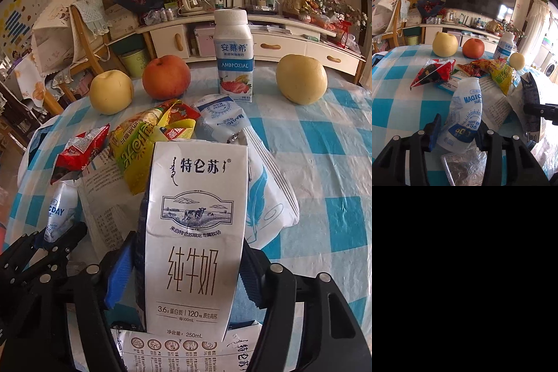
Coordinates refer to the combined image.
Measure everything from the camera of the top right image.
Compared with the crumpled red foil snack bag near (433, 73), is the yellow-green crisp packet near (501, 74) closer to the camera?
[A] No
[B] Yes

[A] No

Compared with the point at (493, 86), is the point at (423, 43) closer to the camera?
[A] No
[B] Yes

[A] No

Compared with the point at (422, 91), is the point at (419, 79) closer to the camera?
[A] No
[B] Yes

[B] Yes

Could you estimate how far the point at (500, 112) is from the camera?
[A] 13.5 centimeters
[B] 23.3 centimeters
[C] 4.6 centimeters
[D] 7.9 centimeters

[A] 13.5 centimeters

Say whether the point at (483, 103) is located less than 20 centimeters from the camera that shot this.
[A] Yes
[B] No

[A] Yes

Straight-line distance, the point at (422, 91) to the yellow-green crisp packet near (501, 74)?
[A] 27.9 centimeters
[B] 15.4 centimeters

[B] 15.4 centimeters

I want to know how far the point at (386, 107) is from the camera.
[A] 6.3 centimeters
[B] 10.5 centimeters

[B] 10.5 centimeters

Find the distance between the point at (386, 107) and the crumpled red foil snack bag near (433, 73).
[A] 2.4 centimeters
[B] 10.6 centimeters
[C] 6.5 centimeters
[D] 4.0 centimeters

[B] 10.6 centimeters

